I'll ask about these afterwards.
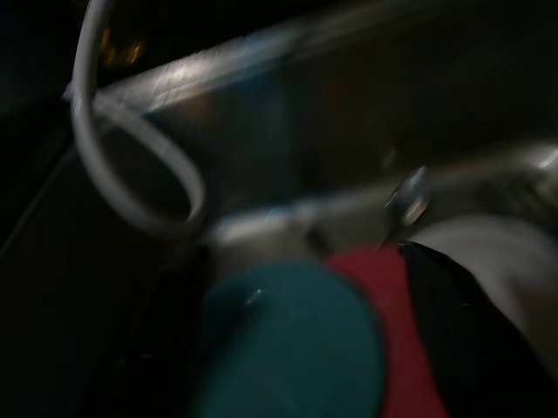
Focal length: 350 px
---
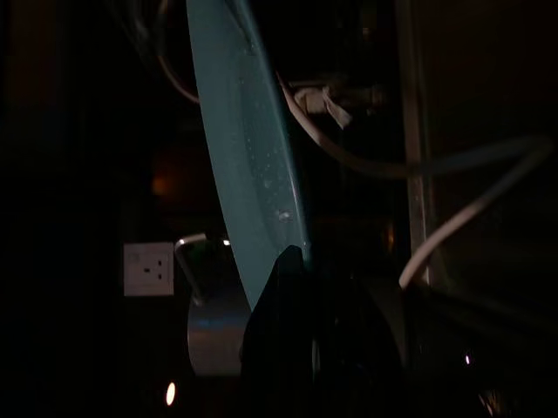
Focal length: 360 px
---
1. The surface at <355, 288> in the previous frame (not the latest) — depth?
31.3 cm
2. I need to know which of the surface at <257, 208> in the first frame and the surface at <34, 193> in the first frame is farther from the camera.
the surface at <257, 208> in the first frame
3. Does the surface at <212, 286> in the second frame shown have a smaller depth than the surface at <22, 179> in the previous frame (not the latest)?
no
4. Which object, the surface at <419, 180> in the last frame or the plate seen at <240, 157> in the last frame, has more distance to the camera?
the surface at <419, 180> in the last frame
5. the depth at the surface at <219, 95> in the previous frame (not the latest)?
34.5 cm
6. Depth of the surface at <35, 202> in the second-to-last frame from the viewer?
29.8 cm
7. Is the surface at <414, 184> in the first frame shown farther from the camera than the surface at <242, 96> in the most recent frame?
yes
